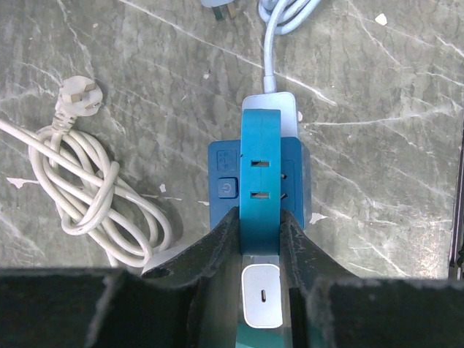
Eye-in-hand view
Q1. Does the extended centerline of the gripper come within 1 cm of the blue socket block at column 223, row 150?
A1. no

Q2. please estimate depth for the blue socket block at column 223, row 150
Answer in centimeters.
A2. Maybe 19.6 cm.

